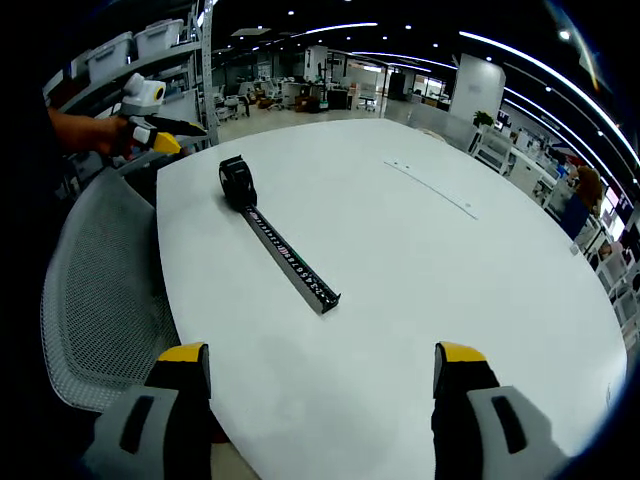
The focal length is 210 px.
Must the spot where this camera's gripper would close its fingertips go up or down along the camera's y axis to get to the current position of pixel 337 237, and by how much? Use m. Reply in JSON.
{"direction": "up", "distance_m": 0.076}

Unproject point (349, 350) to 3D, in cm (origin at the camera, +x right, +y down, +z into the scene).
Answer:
(2.9, 11.2, 20.9)

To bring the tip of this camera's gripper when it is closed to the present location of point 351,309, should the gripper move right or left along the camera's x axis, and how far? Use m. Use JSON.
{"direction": "right", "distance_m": 0.030}

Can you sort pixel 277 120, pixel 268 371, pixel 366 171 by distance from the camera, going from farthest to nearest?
pixel 277 120 > pixel 366 171 > pixel 268 371

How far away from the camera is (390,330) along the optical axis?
227mm

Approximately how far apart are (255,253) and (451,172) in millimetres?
640

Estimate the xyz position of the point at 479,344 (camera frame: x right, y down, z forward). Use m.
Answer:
(0.212, 0.132, 0.206)

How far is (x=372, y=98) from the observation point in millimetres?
4735

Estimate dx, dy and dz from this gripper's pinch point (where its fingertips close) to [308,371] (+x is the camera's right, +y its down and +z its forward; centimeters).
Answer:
(-1.9, 6.7, 6.6)

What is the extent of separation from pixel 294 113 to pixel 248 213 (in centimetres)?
507.9

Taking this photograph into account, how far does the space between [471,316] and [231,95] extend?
6.002 m

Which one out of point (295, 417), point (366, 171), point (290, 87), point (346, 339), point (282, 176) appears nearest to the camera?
point (295, 417)

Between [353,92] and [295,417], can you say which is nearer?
[295,417]

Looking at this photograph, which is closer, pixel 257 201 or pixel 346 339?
pixel 346 339

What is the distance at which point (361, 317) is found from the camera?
237 millimetres

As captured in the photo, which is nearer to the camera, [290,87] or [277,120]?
[277,120]

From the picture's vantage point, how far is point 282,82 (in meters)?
4.286

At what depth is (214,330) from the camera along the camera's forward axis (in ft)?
0.689

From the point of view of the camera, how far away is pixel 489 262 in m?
0.309

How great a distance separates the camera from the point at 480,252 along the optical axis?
1.068ft

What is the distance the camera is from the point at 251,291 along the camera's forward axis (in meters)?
0.251

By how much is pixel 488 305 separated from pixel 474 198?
0.358 metres

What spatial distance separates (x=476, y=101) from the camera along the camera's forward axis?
3.279m

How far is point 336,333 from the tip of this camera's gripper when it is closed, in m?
0.103

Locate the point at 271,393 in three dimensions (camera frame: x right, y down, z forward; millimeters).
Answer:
(-52, 147, 171)

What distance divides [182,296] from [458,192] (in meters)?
0.648

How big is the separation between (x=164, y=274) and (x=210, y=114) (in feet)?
3.332
